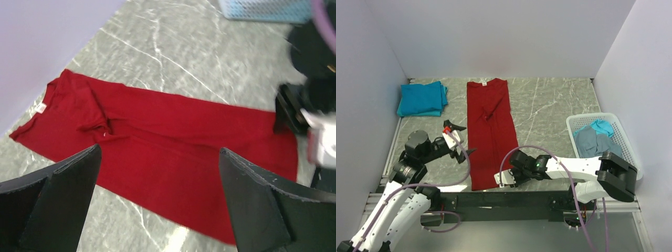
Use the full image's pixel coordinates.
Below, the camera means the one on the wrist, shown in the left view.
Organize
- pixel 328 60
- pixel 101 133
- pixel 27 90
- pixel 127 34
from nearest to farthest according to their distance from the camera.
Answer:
pixel 328 60 < pixel 101 133 < pixel 27 90 < pixel 127 34

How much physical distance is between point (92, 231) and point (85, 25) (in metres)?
0.615

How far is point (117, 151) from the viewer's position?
441 millimetres

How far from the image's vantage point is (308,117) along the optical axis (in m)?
0.250

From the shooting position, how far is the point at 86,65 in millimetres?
625

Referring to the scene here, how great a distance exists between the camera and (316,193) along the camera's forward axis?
2.76 inches

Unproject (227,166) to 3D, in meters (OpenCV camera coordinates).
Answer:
(0.037, 0.024, 0.127)

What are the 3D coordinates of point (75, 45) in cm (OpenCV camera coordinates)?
(-29.7, -26.6, 66.2)

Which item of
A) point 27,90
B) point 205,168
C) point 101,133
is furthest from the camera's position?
point 27,90

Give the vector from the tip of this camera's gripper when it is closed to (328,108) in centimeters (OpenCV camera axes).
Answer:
(20.3, -4.1, 9.9)

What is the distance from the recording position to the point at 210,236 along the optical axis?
12.92 inches

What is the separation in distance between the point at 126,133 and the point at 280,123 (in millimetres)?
309

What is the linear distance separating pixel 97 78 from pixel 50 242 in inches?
21.53

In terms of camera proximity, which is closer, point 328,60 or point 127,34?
point 328,60

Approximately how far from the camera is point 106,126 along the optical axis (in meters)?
0.468

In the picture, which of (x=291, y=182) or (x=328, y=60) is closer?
(x=291, y=182)

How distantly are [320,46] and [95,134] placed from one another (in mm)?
430

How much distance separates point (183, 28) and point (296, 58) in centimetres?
45.5

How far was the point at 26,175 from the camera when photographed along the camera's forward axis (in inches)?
3.59

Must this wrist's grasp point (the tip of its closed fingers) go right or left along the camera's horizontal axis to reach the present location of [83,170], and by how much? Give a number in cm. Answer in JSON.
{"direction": "left", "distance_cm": 4.3}

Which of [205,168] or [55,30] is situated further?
[55,30]

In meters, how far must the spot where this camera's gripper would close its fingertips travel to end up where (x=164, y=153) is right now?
0.269

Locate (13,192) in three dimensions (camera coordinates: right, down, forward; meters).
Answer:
(-0.051, 0.022, 0.067)

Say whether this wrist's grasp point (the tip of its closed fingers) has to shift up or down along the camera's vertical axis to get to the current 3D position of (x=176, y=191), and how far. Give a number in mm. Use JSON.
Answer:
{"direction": "down", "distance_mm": 100}

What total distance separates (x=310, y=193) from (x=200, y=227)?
11.98 inches

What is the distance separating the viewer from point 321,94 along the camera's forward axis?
250mm

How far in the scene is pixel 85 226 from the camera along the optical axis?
0.386 m
